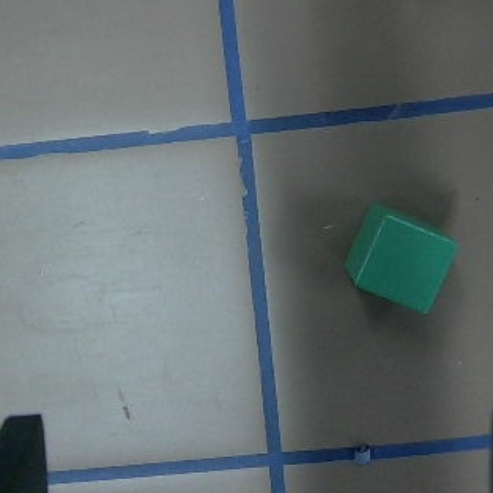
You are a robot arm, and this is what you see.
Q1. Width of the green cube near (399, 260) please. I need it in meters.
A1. 0.058 meters

